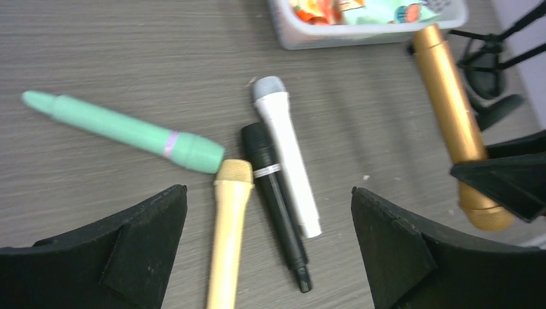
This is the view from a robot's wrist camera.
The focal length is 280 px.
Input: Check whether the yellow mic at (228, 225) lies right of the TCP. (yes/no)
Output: No.
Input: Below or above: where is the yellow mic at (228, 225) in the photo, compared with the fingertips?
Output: Below.
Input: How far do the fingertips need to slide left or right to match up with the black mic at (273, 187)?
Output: Right: 3 mm.
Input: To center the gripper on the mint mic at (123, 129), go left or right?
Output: Left.
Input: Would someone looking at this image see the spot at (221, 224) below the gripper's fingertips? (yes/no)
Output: Yes.
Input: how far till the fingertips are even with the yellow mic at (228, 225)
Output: 71 mm.
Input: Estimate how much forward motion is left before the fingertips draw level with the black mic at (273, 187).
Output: 124 mm.
